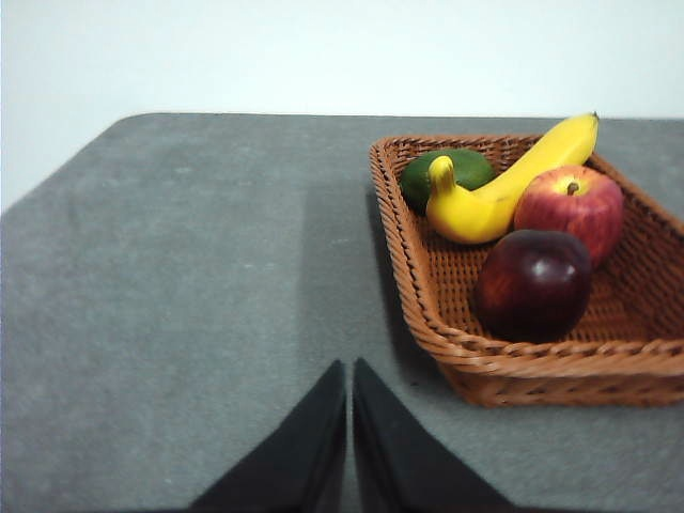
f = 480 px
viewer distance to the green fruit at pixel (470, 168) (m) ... 0.403
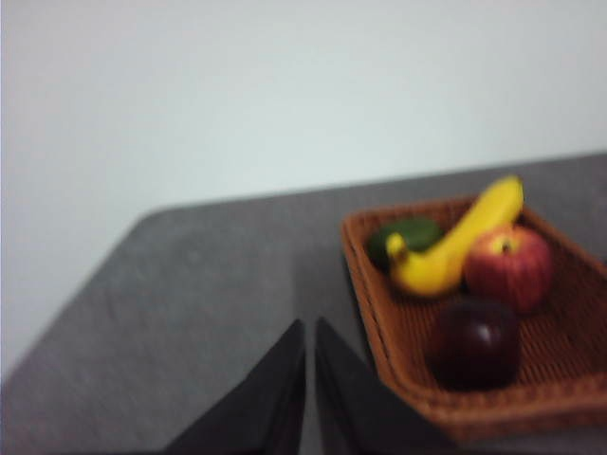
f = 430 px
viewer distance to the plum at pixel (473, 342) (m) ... 0.283
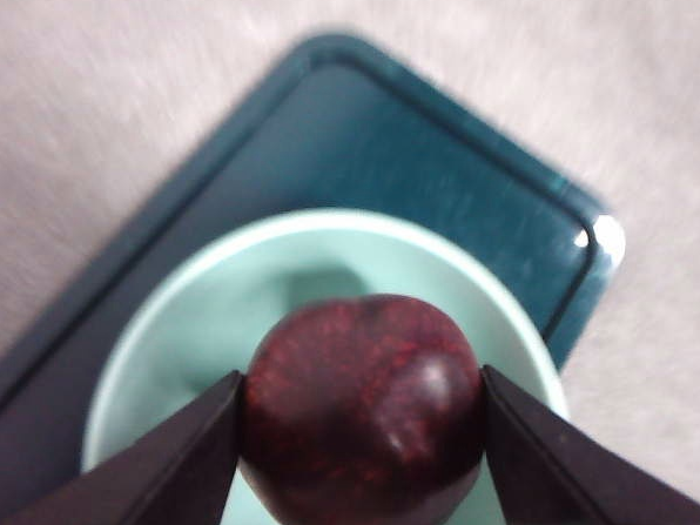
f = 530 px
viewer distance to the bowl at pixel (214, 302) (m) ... 0.159
